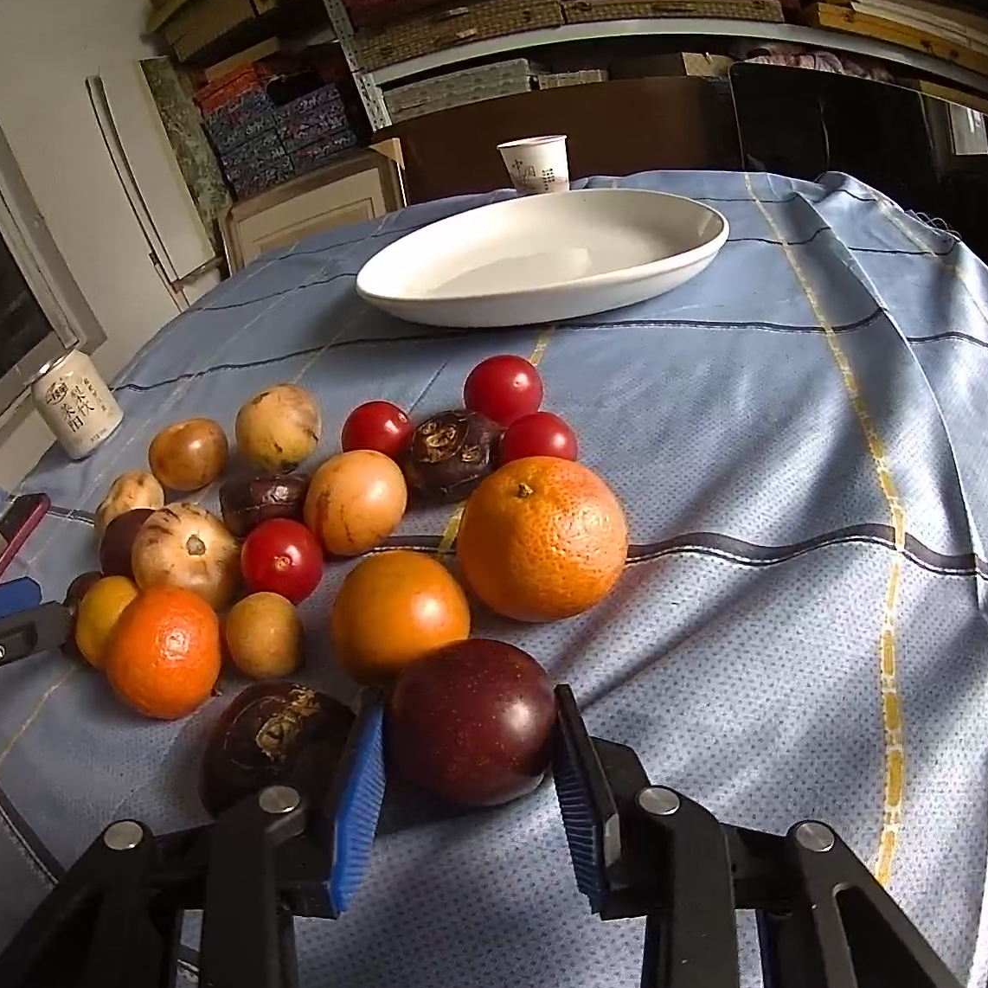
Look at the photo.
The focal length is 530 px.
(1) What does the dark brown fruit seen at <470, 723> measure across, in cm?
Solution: 4
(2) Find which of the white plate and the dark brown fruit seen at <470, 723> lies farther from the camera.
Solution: white plate
